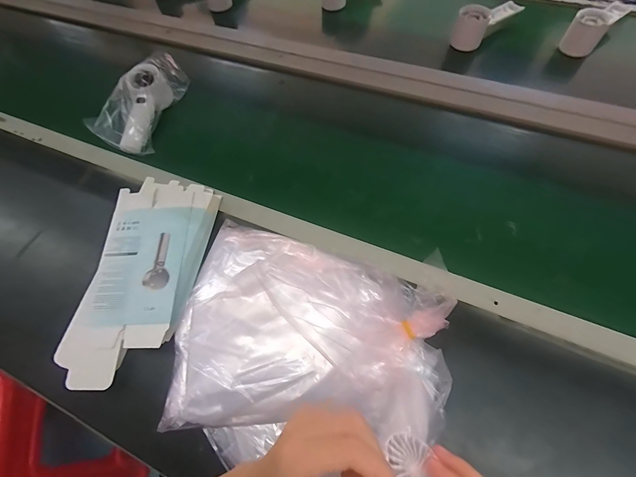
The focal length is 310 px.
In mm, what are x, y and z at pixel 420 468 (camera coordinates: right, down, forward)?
(69, 156, 208)

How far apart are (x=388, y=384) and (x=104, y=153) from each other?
0.57 metres

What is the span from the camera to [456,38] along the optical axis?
1.995 feet

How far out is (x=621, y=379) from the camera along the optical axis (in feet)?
1.07

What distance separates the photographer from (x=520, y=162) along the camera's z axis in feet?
1.50

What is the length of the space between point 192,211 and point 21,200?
33.0 centimetres

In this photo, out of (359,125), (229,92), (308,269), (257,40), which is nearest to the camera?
(308,269)

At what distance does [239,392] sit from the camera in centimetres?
33.5

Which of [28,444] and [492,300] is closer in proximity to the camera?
[492,300]

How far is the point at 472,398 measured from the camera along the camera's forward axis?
1.110ft

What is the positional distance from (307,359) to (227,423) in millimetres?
116

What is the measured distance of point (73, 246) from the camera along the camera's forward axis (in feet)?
1.49

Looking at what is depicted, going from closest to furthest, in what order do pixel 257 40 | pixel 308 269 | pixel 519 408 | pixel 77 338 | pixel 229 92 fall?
pixel 308 269, pixel 519 408, pixel 77 338, pixel 229 92, pixel 257 40

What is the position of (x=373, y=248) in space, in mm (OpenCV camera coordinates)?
(72, 14, 404)

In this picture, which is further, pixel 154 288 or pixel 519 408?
pixel 154 288

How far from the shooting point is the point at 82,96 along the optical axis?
0.91 meters

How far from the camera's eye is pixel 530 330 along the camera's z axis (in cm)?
36.3

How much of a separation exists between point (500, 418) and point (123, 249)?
1.620ft

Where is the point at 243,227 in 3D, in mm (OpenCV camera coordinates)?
(-106, -15, 432)

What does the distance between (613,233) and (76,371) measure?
69.9 cm

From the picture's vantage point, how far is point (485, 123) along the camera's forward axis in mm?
486

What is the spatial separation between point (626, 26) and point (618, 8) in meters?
0.11

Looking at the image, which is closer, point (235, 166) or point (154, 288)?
point (154, 288)
